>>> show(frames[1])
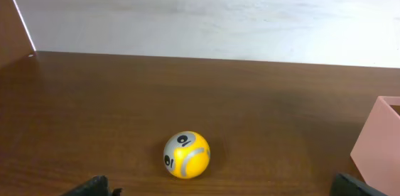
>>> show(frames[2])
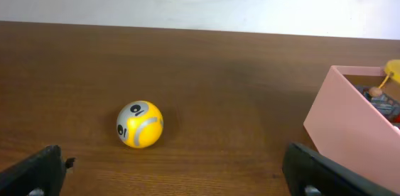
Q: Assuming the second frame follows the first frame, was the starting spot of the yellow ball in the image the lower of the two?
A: Yes.
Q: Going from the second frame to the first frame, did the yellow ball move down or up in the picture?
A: Down.
